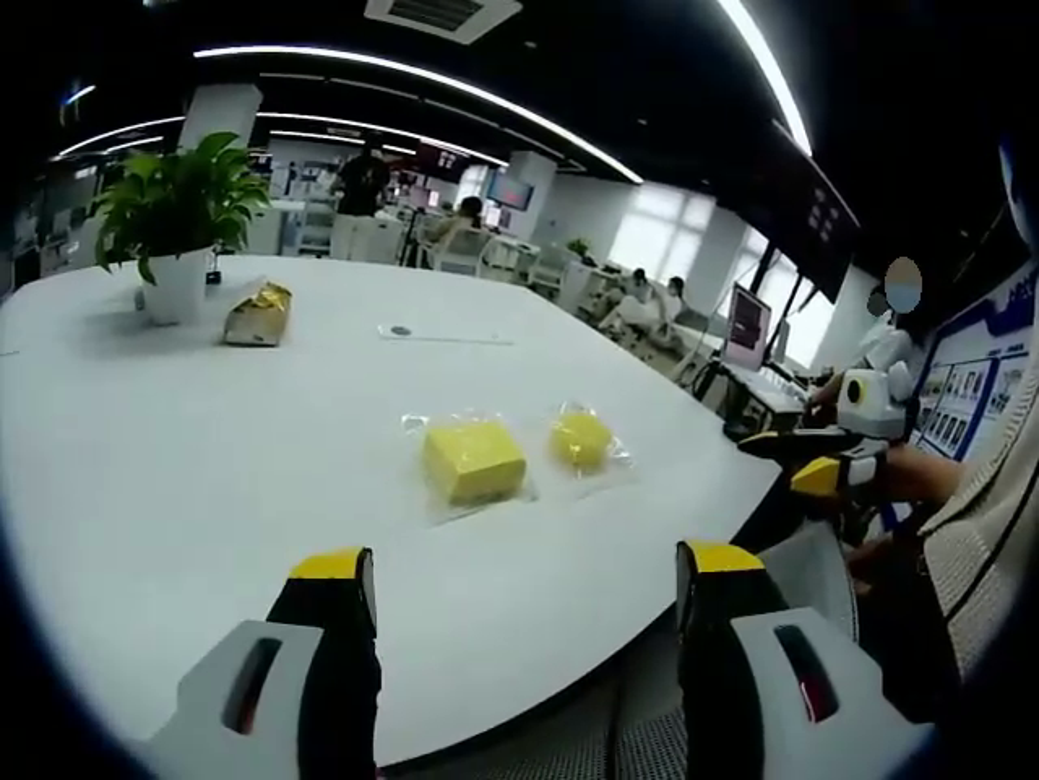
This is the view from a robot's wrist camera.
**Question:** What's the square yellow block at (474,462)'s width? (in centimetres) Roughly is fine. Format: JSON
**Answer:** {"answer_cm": 10}

